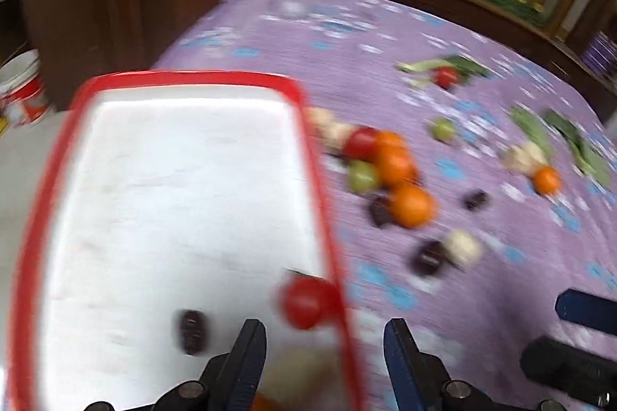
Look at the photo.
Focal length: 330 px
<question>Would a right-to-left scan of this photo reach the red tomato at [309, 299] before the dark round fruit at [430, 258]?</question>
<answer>no</answer>
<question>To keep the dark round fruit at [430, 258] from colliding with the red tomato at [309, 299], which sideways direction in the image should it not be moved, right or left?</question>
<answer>left</answer>
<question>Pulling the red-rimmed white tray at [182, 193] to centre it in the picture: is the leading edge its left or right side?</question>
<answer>right</answer>
